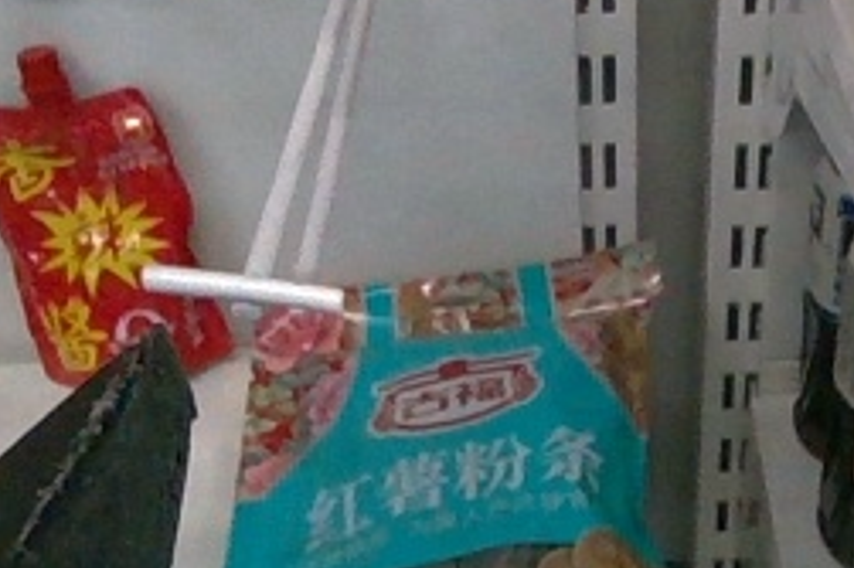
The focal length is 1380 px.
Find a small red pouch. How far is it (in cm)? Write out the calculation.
Location: (79, 175)
Endpoints: (9, 248), (181, 183)
Span in pixels = √((181 - 9)² + (248 - 183)²) = 184 px
Actual span ≈ 8.7 cm
Depth = focal length × actual span / span in pixels = 1380 × 8.7 / 184 = 65.2 cm
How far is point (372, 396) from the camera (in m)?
0.62
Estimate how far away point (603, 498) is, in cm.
54.4
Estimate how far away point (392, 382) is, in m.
0.63
